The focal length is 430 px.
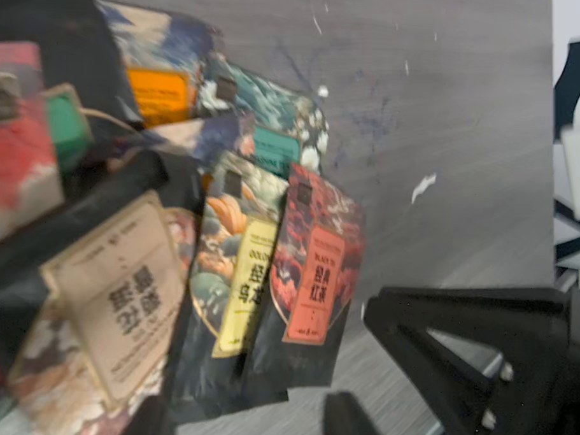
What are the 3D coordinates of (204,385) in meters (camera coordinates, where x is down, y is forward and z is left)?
(0.054, 0.150, 0.031)

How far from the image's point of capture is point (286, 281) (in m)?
0.18

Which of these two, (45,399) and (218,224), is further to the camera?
(218,224)

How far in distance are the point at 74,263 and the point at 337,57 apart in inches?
6.42

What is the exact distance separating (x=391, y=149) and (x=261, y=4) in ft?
0.40

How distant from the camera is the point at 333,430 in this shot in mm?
82

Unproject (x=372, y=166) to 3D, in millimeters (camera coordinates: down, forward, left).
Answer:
(-28, 247, -44)

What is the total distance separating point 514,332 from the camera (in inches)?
6.48

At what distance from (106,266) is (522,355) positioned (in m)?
0.14

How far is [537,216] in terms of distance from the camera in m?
0.47

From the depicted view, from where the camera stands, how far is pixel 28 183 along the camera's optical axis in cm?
9.3

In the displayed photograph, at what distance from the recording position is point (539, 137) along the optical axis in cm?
46.6

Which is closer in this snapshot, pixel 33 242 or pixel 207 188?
pixel 33 242

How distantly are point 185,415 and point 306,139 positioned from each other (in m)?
0.12

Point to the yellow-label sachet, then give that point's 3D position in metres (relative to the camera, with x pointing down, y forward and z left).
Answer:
(244, 281), at (0.021, 0.160, 0.018)

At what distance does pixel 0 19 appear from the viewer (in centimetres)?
8.9

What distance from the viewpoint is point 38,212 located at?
0.10 meters

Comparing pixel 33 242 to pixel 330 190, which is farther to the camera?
pixel 330 190
